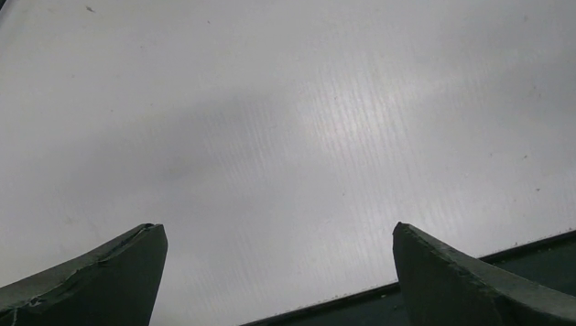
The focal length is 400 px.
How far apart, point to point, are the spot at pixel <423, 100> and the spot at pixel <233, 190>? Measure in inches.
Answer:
About 6.4 inches
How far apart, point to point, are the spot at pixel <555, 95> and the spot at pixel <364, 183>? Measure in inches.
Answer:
About 6.4 inches
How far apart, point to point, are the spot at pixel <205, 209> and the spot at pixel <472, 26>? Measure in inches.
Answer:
About 9.7 inches
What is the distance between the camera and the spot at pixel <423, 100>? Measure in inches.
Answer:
About 12.2 inches
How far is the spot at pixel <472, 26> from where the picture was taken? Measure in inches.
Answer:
About 12.0 inches
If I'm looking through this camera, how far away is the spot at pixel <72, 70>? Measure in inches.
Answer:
About 11.9 inches
